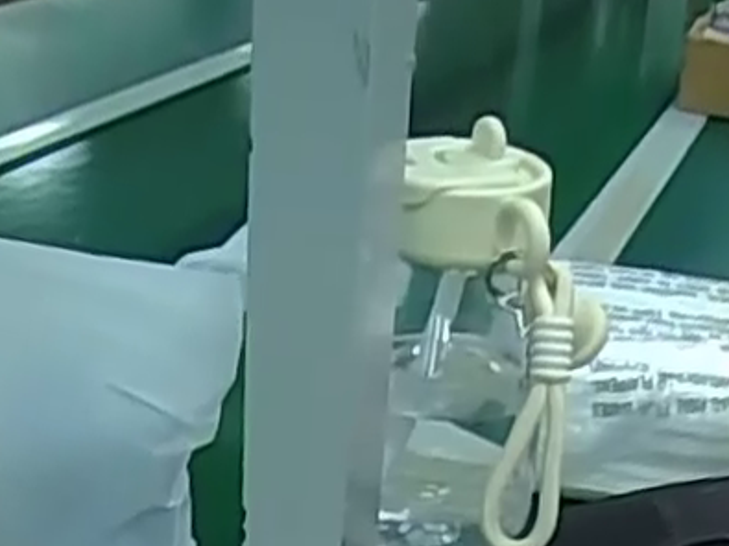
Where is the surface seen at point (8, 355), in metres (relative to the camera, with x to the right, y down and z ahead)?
(-0.119, 0.028, 0.430)

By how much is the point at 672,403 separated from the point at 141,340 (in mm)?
226

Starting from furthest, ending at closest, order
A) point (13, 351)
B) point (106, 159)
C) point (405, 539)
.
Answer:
point (106, 159) → point (405, 539) → point (13, 351)

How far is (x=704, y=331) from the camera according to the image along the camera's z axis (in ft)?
1.853

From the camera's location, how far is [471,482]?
57.4 centimetres

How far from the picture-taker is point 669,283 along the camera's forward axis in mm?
616

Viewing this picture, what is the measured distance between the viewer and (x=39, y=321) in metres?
0.426

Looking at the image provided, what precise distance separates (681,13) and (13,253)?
5.744ft

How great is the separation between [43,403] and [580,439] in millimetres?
220

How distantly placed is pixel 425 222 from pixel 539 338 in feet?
0.187

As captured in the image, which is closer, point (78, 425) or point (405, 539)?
point (78, 425)

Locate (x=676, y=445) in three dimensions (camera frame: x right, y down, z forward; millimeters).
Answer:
(132, 73, 531)

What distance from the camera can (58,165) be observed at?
3.205ft

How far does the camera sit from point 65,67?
4.140ft

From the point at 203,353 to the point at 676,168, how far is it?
2.225ft

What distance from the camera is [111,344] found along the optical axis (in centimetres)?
43.1

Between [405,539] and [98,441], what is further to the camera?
[405,539]

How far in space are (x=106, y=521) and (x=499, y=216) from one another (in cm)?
17.2

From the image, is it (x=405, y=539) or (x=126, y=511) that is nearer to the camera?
(x=126, y=511)

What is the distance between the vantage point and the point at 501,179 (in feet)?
1.469

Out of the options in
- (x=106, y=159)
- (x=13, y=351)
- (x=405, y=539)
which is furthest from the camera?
(x=106, y=159)

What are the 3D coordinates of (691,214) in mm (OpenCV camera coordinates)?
(265, -47, 1028)

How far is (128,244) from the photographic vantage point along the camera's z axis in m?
1.096
